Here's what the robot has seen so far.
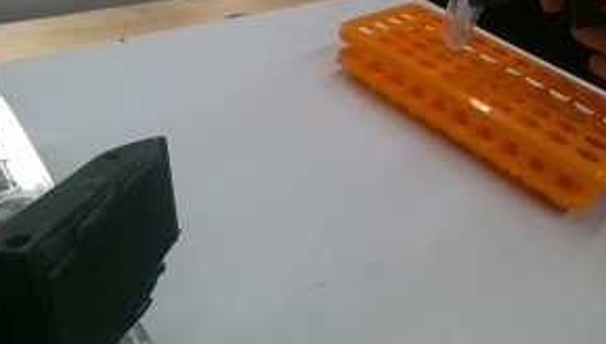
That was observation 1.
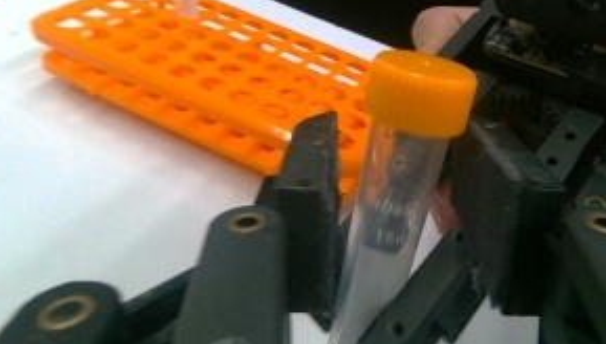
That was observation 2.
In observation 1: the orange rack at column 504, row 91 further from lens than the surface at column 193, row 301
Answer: Yes.
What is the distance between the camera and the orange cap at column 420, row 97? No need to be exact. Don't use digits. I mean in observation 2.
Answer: Eight centimetres.
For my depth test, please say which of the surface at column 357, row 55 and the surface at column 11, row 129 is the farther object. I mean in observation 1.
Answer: The surface at column 357, row 55.
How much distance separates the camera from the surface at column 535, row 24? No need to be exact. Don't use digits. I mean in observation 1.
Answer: One hundred five centimetres.
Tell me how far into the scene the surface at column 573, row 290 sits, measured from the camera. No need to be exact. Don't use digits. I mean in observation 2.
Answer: Six centimetres.
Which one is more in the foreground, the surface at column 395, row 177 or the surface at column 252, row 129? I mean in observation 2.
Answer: The surface at column 395, row 177.
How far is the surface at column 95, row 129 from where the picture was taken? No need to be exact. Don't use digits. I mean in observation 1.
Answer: Thirty-two centimetres.
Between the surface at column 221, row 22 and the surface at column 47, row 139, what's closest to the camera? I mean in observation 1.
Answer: The surface at column 47, row 139.
